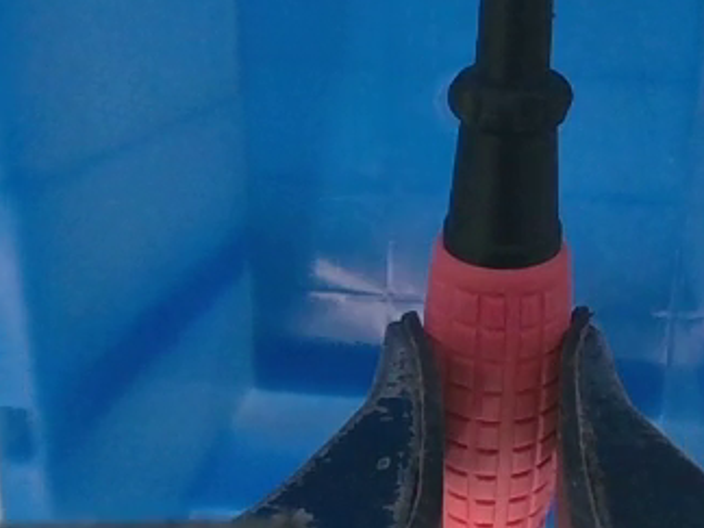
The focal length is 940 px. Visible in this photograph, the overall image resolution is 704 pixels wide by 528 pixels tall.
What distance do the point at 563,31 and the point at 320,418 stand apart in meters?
0.129

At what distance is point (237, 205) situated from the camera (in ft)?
0.861

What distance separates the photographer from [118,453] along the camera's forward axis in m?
0.220

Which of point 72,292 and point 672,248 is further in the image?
point 672,248

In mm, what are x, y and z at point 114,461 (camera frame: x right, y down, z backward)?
(-51, 43, -219)

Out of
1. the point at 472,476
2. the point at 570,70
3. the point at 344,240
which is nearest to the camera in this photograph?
the point at 472,476

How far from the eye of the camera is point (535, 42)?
0.112 m

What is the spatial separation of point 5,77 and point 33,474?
77 millimetres

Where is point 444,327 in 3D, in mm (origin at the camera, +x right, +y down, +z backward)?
(13, 8, -127)

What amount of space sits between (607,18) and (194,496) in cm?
16.2

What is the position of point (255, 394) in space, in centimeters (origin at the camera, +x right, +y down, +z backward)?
(-2.7, 3.8, -28.3)

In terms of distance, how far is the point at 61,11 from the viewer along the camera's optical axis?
0.183 m

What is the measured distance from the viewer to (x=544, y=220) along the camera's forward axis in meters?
0.119

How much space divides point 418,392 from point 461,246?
0.84 inches

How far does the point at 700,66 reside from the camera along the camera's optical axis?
22.3 cm

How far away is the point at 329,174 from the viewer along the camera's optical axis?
25.9 centimetres

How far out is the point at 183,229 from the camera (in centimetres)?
23.6

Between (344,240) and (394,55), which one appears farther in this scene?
(344,240)

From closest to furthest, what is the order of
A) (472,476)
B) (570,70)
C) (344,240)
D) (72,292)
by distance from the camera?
1. (472,476)
2. (72,292)
3. (570,70)
4. (344,240)

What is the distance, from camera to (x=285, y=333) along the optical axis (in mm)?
278

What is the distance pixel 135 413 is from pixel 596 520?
167 mm

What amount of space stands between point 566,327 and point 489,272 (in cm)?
1.9
